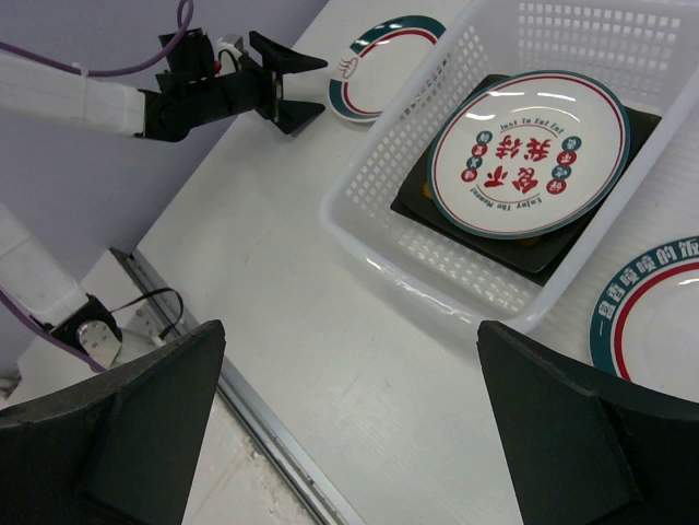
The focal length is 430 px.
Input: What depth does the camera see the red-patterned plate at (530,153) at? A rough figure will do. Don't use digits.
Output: four hundred forty-two millimetres
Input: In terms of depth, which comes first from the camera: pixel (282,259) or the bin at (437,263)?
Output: the bin at (437,263)
